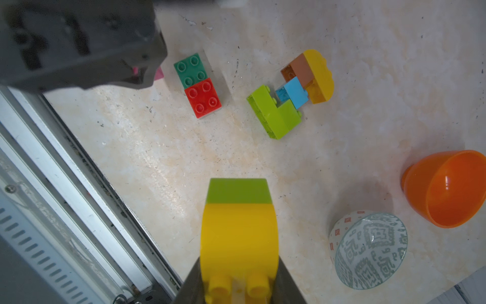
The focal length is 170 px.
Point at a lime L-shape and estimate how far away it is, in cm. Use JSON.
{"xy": [273, 113], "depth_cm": 20.9}
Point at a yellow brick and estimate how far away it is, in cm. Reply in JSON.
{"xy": [239, 236], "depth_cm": 7.2}
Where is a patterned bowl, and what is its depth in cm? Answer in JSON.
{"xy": [368, 249], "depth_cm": 27.9}
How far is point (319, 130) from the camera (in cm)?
25.3
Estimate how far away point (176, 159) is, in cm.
23.5
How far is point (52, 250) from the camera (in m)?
0.23
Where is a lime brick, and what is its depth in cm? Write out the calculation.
Location: (238, 190)
Edges: (207, 191), (269, 191)
Apparent size = 269 - 207 = 62 px
Actual size ~ 3.2 cm
Distance = focal length * actual size / apparent size = 170 * 3.2 / 62 = 8.8 cm
